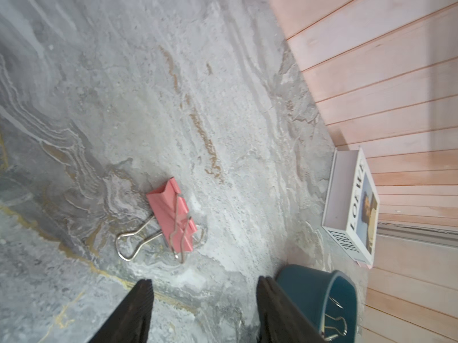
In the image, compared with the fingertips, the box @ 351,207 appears higher.
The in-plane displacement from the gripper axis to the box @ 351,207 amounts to 27.3 centimeters to the right and 12.3 centimeters down.
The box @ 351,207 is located 37.7 centimeters from the end effector's fingertips.
